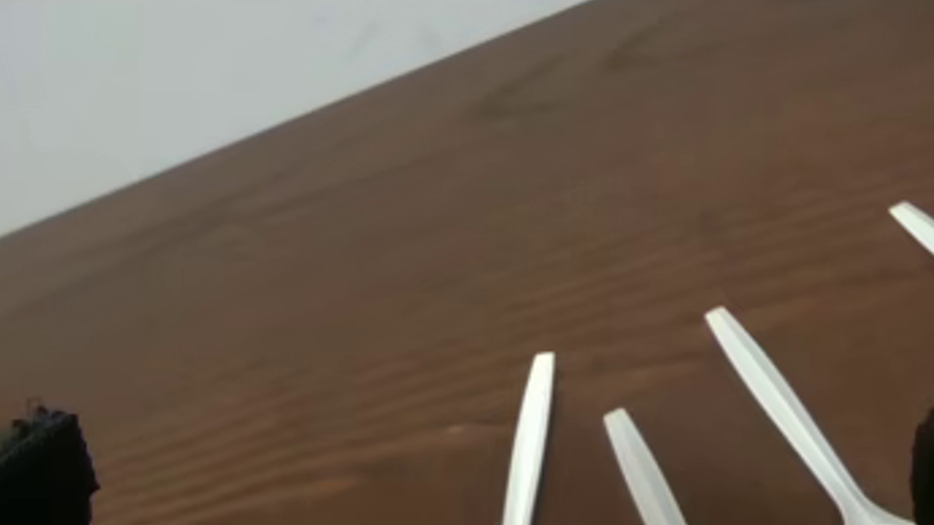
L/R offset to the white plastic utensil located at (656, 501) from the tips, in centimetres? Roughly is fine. right: 5 cm
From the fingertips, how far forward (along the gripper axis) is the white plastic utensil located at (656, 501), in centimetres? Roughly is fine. 13 cm
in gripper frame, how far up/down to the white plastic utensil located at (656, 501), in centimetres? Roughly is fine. down: 15 cm
